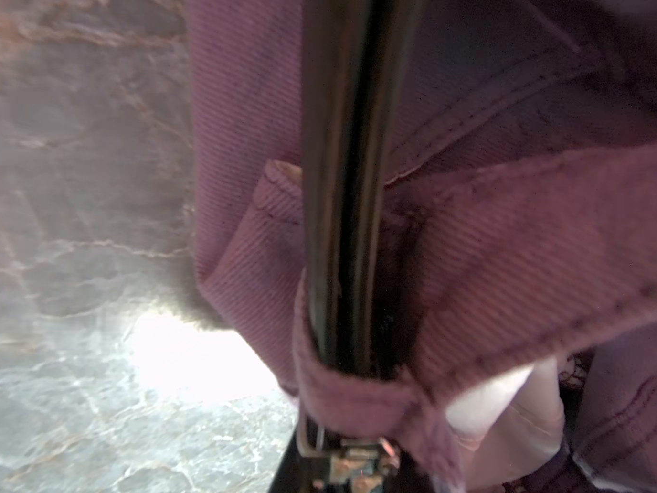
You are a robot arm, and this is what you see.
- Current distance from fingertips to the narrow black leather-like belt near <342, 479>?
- 0.024 meters.
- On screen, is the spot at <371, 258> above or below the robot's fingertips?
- Above.
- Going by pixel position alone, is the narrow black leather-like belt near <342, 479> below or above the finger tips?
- Below.
